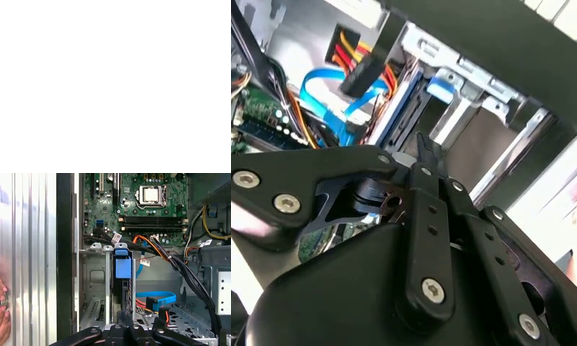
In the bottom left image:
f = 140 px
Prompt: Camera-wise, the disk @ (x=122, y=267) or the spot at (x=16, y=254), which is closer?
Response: disk @ (x=122, y=267)

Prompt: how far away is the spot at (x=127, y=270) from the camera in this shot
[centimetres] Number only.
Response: 19.8

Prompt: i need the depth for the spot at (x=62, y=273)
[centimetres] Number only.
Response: 17.7

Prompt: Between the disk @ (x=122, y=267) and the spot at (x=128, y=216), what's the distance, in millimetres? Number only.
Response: 174

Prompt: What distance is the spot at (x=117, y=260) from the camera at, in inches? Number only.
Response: 7.7

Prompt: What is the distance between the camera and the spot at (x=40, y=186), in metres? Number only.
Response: 0.348

